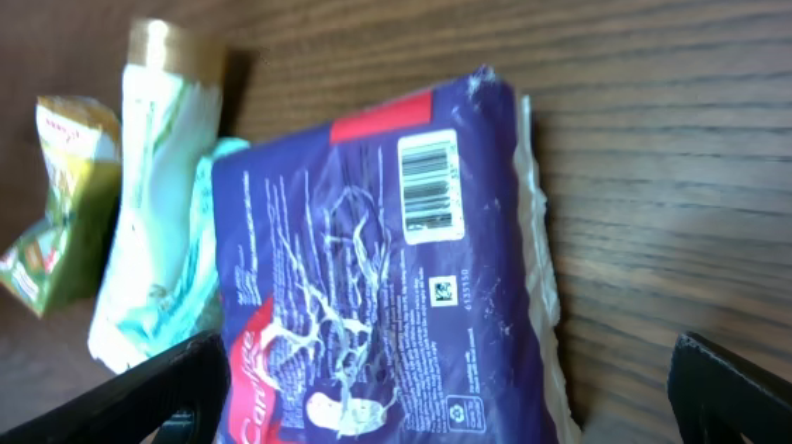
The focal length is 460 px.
Which way should the camera turn, right or left, for the green packet located at (54, 260) to still be visible after whatever is at the centre of the current view has left the frame?
left
After turning this image a quarter turn clockwise, is the green packet located at (54, 260) below or above the purple pack?
above
With view-space z negative in front of the camera, would the green packet located at (54, 260) or the purple pack have a z of smaller magnitude? Answer the purple pack or the green packet located at (54, 260).
the purple pack
After exchanging the positions of the green packet located at (54, 260) and the purple pack, would the camera see the purple pack as the nearer of the two?
no
